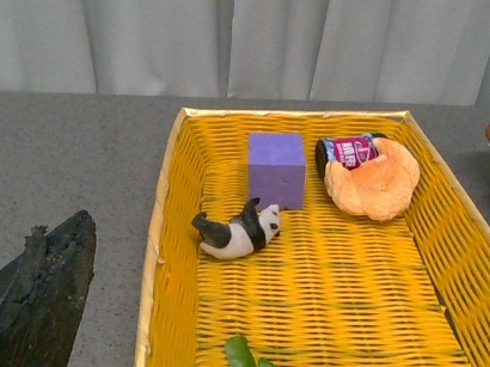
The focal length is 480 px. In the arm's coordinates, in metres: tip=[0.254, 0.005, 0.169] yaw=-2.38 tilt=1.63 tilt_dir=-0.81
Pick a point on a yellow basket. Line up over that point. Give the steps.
Yellow basket: pixel (164, 207)
Spot straight below the gripper: below the picture
Offset right in the picture ≈ -0.076 m
Offset up in the picture ≈ 0.263 m
Picture right, in the arm's axes = (cos(yaw), sin(yaw)) = (cos(-2.38), sin(-2.38)) = (-0.724, -0.690)
Picture up, in the arm's axes = (-sin(yaw), cos(yaw)) = (0.690, -0.724)
Move = offset right × picture right + offset up × picture up = -0.076 × (-0.724, -0.690) + 0.263 × (0.690, -0.724) = (0.236, -0.138) m
Target = tip + move = (0.254, 0.005) + (0.236, -0.138) = (0.490, -0.133) m
Distance to move = √(0.236² + (-0.138)²) = 0.273 m
Lined up to begin with (within 0.02 m)? 0.273 ≥ 0.02, so no
